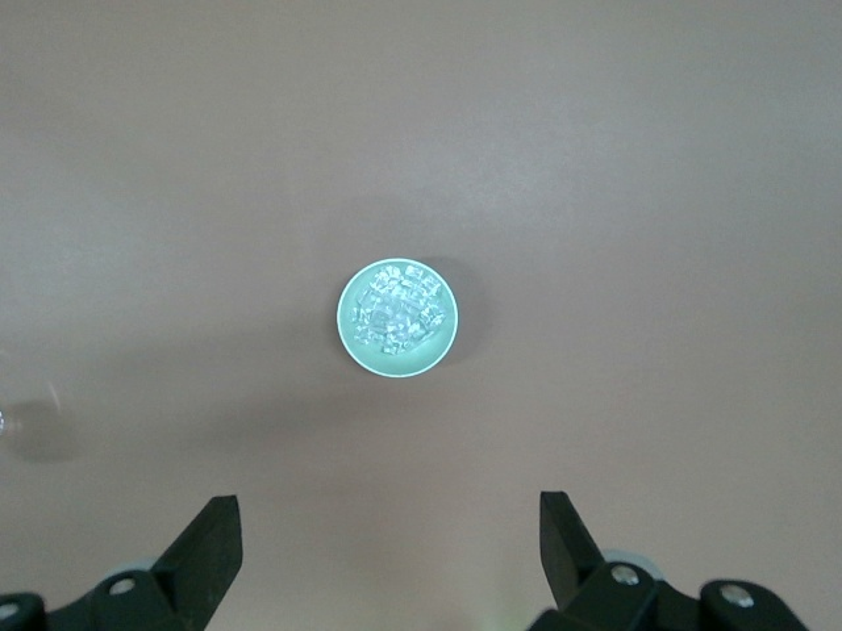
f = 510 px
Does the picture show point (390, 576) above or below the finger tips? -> below
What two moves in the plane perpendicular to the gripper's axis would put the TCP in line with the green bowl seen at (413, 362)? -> 0.3 cm to the right, 4.2 cm down
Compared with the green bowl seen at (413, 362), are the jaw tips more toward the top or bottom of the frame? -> bottom
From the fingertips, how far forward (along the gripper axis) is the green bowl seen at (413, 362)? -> 42.7 cm
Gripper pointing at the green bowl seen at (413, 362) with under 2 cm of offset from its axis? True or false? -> false
